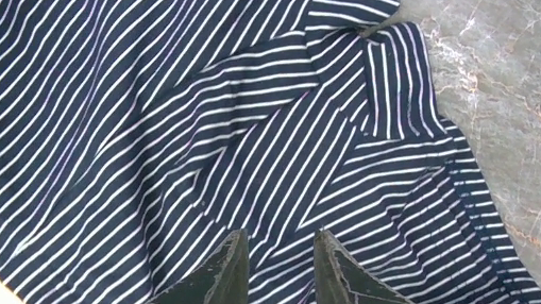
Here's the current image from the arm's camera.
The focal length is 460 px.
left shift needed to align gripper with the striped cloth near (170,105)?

yes

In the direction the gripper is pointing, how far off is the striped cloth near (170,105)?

around 9.4 centimetres

